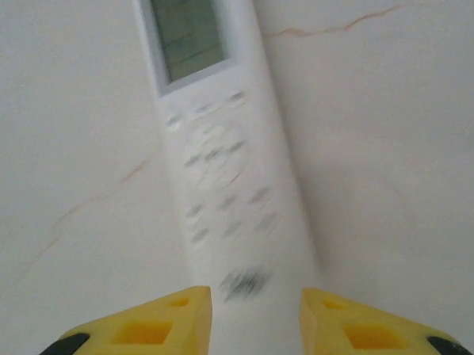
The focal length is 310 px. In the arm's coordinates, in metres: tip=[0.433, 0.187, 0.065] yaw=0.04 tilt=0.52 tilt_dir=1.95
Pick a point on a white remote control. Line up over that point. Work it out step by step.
White remote control: pixel (249, 246)
Spot straight below the gripper: (274, 269)
Gap right in the image ~ -0.011 m
Gap up in the image ~ 0.009 m
Image right, in the arm's axes = (cos(yaw), sin(yaw)) = (cos(0.04), sin(0.04)) = (0.999, 0.040)
Image up, in the arm's axes = (-sin(yaw), cos(yaw)) = (-0.040, 0.999)
Move = gap right * image right + gap up * image up = -0.011 * (0.999, 0.040) + 0.009 * (-0.040, 0.999) = (-0.011, 0.009) m
Goal = tip + move = (0.433, 0.187) + (-0.011, 0.009) = (0.422, 0.196) m
Length of the move = sqrt((-0.011)**2 + 0.009**2) = 0.014 m
Lined up to begin with (within 0.02 m)? 0.014 < 0.02, so yes
